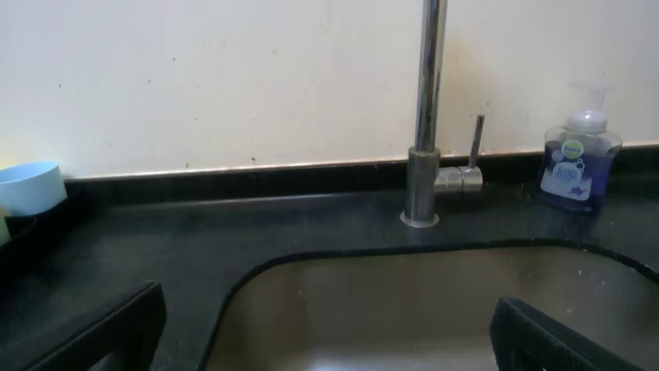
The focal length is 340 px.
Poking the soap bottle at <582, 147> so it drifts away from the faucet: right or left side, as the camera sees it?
left
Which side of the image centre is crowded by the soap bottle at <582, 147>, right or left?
right
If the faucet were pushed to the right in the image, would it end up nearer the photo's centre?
no
